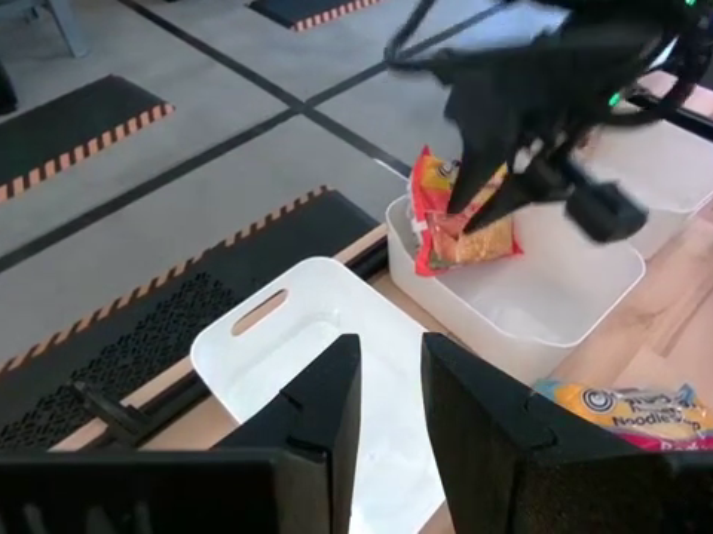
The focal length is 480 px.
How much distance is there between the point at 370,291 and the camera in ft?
1.255

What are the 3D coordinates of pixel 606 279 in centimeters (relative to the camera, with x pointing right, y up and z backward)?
(22.9, -1.2, -44.5)

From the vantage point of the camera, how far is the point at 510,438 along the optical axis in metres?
0.062

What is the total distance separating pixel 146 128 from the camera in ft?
6.799

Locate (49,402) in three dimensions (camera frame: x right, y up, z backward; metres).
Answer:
(-0.449, -0.199, -0.684)

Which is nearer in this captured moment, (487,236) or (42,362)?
(487,236)

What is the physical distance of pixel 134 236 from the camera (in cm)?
166.8

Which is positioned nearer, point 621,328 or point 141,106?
point 621,328

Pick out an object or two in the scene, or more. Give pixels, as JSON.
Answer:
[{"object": "orange-red noodle packet", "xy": [458, 221]}]

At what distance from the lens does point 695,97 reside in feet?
2.384

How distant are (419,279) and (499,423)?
378 millimetres

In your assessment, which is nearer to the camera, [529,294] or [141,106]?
[529,294]

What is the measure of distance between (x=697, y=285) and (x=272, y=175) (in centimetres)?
157.7

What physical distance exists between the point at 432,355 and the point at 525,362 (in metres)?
0.330

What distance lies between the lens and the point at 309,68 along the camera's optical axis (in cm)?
238.9

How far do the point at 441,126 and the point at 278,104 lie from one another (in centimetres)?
74.3

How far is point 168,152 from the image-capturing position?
1967 millimetres

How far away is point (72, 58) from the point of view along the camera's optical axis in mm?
2446
